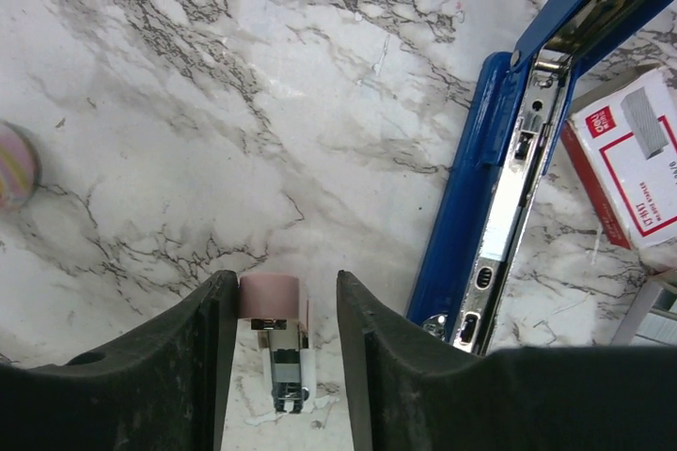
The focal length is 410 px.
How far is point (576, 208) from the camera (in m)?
0.187
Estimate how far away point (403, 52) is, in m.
0.179
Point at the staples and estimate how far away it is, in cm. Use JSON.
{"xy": [659, 315], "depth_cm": 18.3}
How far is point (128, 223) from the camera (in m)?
0.207
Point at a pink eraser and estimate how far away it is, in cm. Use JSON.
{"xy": [269, 296], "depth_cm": 13.8}
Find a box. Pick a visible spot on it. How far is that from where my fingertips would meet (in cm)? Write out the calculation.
Where the fingertips would meet: at (286, 279), depth: about 14.9 cm
Box: at (642, 169), depth: about 16.7 cm
Forward = object depth - fingertip depth = 16.7 - 14.9 = 1.8 cm
Right of the fingertips: about 14.7 cm
Down from the fingertips: about -4.3 cm
Total distance = sqrt(forward^2 + right^2 + down^2) = sqrt(1.8^2 + 14.7^2 + (-4.3)^2) = 15.4 cm
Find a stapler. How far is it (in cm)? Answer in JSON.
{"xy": [492, 197], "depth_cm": 16.4}
